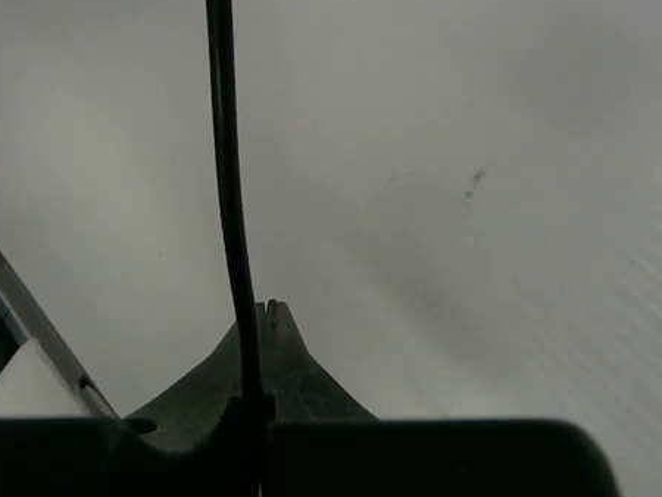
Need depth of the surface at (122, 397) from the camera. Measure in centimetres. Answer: Approximately 26.7 cm
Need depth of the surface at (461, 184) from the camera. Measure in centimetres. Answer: Approximately 20.6 cm
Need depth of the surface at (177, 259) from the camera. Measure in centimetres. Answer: Approximately 25.6 cm
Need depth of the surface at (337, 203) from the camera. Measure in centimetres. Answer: Approximately 22.5 cm
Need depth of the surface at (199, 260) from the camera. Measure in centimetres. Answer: Approximately 25.1 cm
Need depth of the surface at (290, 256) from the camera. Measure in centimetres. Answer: Approximately 23.3 cm
